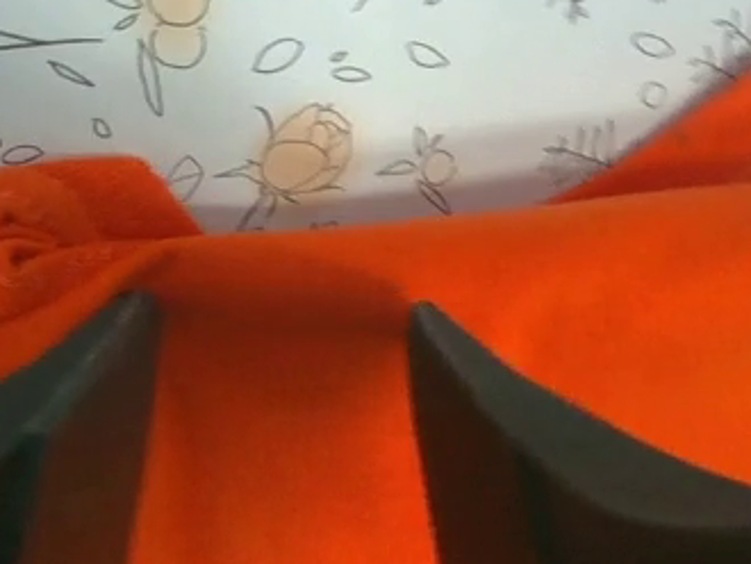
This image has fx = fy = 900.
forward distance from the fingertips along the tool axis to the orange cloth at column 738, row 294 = 1.9 centimetres
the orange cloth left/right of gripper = Right
